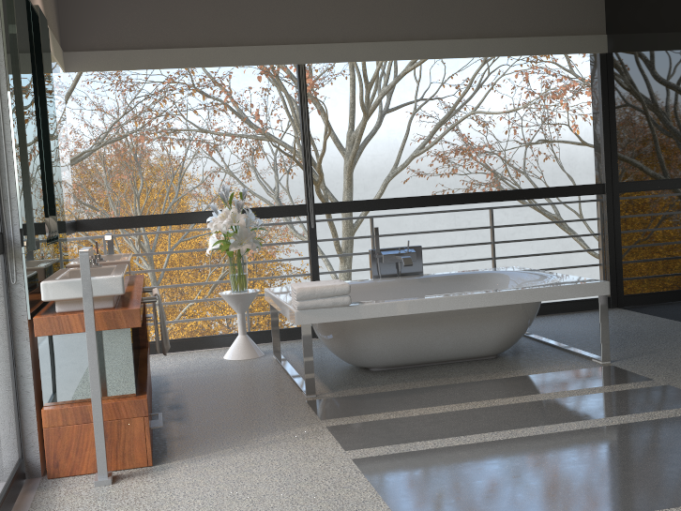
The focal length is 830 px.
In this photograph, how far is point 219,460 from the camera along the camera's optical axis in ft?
12.1

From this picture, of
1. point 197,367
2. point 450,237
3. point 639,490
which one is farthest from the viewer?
point 450,237

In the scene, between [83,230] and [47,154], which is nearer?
[47,154]

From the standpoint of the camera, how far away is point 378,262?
20.3 feet

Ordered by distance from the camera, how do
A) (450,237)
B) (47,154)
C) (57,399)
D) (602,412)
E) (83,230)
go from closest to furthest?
(57,399), (602,412), (47,154), (83,230), (450,237)

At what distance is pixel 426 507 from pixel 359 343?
216 cm

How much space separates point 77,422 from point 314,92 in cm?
1280

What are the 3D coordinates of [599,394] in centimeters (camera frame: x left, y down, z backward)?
(-137, 73, -444)

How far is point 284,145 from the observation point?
777 inches

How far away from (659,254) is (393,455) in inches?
151

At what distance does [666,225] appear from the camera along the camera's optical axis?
648cm

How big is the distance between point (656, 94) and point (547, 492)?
14.2 feet

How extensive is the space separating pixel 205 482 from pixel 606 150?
5.02 metres

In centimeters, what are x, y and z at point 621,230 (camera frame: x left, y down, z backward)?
(-237, -21, -710)

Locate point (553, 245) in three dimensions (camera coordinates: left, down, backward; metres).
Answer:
(-2.28, -0.11, -8.96)

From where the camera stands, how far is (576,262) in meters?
9.09

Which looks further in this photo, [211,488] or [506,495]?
[211,488]

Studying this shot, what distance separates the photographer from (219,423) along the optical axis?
432 centimetres

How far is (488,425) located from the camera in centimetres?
400

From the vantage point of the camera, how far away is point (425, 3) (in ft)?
22.0

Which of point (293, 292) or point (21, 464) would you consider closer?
point (21, 464)

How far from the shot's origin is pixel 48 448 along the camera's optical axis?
11.7 ft

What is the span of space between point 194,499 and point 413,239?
5397 mm
